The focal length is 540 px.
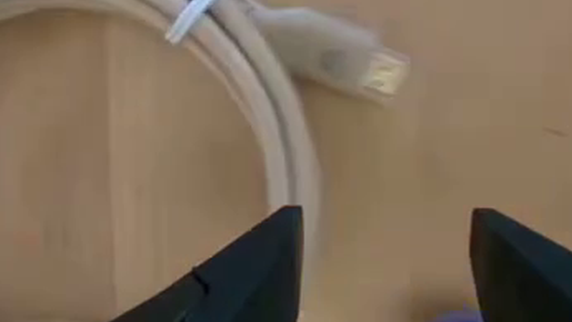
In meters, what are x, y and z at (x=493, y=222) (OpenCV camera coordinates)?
(0.038, 0.011, 0.094)

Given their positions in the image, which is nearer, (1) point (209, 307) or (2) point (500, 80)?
(1) point (209, 307)

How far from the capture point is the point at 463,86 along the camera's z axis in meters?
0.16

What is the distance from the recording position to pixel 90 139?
165mm

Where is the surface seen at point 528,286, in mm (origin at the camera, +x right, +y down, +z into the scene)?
(36, 19, 77)

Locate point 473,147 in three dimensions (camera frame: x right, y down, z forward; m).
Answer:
(0.058, -0.004, 0.161)

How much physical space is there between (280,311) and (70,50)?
0.372ft

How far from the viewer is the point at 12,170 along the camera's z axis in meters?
0.17

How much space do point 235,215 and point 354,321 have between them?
0.166 feet

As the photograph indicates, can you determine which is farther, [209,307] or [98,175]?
[98,175]

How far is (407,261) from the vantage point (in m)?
0.17

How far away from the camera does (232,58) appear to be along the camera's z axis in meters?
0.15

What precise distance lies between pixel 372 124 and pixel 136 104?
0.07m

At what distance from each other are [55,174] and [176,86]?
1.77 inches

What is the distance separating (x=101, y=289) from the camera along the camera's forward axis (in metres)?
0.17

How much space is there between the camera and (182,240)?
169mm

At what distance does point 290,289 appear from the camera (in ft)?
0.30

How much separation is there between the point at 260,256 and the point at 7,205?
0.12 m

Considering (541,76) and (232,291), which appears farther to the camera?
(541,76)

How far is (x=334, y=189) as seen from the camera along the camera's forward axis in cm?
16.5

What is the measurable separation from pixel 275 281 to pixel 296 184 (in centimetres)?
7.6
